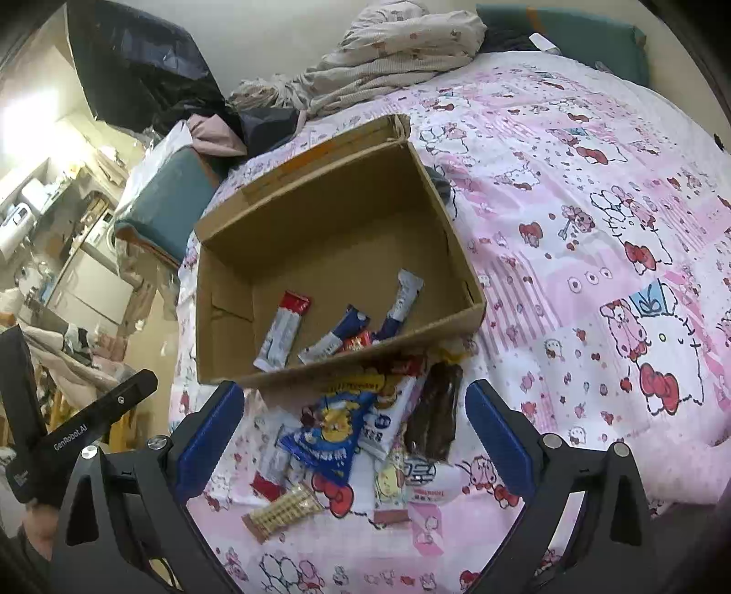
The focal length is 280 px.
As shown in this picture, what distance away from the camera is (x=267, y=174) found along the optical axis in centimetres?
43.1

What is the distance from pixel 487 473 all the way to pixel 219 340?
30.9 cm

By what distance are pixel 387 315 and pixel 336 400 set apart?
0.108 meters

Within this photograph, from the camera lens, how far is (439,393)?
0.232m

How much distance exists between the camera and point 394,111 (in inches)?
23.49

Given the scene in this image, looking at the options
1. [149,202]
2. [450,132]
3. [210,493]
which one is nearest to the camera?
[210,493]

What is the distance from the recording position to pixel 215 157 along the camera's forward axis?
0.876 metres

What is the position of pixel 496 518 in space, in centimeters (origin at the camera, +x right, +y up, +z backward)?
(11.3, -17.0, -15.3)

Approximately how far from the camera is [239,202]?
43.2 cm

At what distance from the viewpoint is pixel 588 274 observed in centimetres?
20.8

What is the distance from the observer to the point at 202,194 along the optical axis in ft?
2.493

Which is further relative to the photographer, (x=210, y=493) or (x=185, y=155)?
(x=185, y=155)

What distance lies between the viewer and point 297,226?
1.089 ft

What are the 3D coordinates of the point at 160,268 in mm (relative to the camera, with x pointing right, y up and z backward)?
(-633, 117, -758)

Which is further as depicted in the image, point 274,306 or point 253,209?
point 274,306

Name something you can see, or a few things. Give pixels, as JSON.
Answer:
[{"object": "teal cushion", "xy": [567, 32]}, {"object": "open cardboard box", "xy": [447, 230]}, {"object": "small red candy", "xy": [359, 341]}]

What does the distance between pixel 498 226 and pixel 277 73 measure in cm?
149.5

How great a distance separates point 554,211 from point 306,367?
1.050 ft
